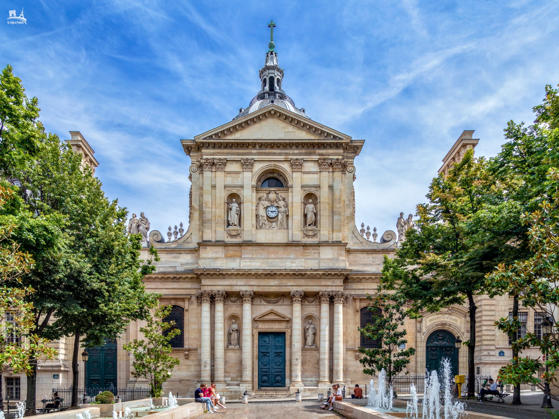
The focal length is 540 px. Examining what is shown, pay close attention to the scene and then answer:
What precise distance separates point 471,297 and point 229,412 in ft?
43.8

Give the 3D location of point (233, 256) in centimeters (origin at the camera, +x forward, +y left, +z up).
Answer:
(3838, 326, -330)

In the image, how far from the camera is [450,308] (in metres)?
38.4

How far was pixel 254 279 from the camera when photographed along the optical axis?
3775cm

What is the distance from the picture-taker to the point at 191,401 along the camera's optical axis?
2723 centimetres

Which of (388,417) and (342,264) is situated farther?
(342,264)

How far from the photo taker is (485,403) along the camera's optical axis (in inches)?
989

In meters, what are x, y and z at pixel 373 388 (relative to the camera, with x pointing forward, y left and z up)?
(26.81, -4.62, -8.88)

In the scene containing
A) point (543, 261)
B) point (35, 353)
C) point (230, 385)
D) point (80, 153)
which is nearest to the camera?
point (543, 261)

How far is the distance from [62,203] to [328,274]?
726 inches

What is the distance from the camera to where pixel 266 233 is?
3894 centimetres

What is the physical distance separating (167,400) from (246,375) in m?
9.84

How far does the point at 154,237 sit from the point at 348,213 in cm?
1448

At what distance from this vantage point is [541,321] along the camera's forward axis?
37.2 m

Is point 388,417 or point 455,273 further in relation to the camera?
point 455,273

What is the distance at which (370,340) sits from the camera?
38.3 metres

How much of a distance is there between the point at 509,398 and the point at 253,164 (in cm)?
2207

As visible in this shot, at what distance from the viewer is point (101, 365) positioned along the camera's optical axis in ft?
127

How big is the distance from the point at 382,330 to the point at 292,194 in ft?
43.3

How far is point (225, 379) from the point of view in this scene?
37.2m

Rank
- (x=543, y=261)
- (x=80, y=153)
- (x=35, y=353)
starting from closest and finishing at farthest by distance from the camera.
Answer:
1. (x=543, y=261)
2. (x=35, y=353)
3. (x=80, y=153)

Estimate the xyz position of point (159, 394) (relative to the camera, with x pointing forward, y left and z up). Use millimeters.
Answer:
(27500, 6073, -9364)
